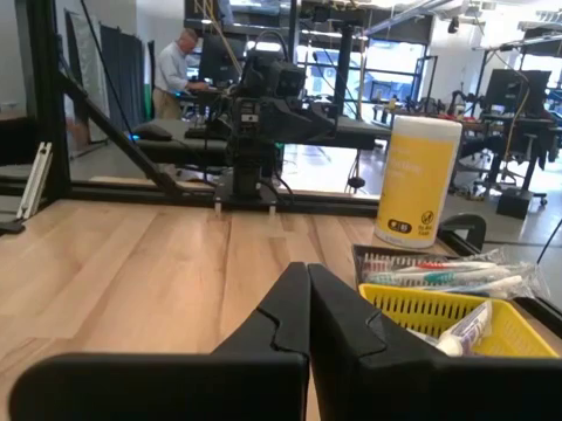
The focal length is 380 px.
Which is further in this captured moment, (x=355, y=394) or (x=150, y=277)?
(x=150, y=277)

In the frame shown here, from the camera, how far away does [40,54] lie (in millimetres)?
626

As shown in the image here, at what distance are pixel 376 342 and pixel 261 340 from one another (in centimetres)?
1.9

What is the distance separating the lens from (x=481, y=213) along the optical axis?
3.719 meters

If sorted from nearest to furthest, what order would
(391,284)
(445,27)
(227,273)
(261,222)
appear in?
(391,284) → (227,273) → (261,222) → (445,27)

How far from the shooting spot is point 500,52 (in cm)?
473.5

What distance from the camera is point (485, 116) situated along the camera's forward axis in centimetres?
406.1

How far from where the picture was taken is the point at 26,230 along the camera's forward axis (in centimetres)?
56.6

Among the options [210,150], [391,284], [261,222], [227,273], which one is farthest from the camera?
[210,150]

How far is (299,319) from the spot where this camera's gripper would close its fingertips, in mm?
39

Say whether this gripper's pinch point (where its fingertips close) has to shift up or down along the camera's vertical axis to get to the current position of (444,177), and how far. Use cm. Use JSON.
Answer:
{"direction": "up", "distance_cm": 7.3}

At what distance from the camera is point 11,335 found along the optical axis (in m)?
0.347

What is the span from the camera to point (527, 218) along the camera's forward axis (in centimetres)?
371.2

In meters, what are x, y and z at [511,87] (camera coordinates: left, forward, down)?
(-2.345, 3.869, -1.258)

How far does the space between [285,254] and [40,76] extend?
0.512 meters

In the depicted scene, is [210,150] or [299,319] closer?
[299,319]

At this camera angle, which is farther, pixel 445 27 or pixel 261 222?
pixel 445 27

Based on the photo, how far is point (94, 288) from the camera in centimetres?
43.5

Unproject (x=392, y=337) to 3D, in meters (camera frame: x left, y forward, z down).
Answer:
(-0.019, 0.065, 0.022)

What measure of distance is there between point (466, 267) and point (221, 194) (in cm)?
46.5

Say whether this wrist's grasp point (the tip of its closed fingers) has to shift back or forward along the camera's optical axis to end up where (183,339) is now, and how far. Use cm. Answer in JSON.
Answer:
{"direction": "forward", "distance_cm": 25.6}

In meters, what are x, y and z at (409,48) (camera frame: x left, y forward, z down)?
(-1.559, 4.621, -1.971)

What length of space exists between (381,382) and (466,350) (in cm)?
33.3

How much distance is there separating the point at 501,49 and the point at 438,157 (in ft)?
17.077

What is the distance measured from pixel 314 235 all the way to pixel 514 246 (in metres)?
2.997

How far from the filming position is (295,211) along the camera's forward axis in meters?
0.772

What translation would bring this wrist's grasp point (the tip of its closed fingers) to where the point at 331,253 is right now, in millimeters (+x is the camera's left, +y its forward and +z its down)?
(-70, 485, 48)
